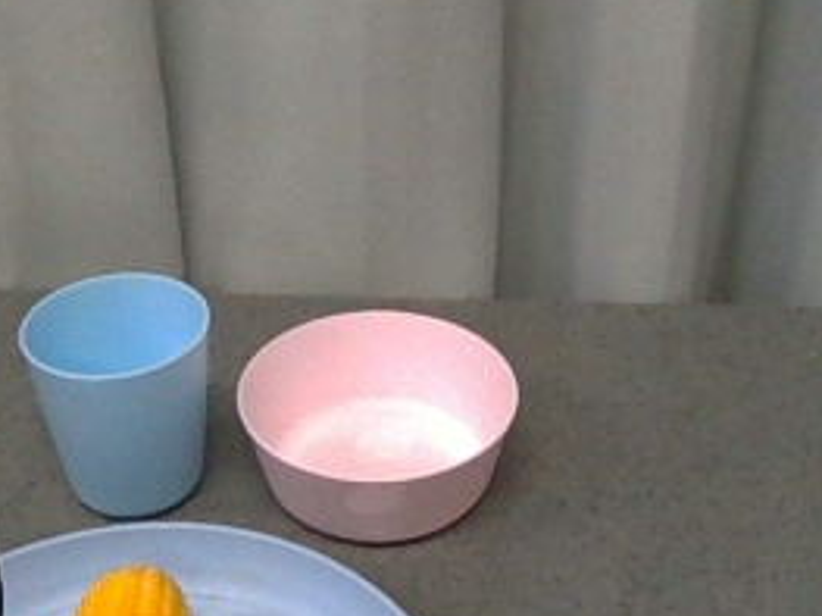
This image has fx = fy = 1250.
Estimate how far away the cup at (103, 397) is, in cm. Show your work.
Real size ~ 6.7 cm
Opposite edges: (39, 397), (207, 397)
Size in the image = 207 - 39 = 168 px
Distance from the camera = focal length * real size / size in the image = 1250 * 6.7 / 168 = 49.9 cm
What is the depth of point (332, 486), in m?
0.493
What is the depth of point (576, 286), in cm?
68.7
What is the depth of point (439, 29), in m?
0.598
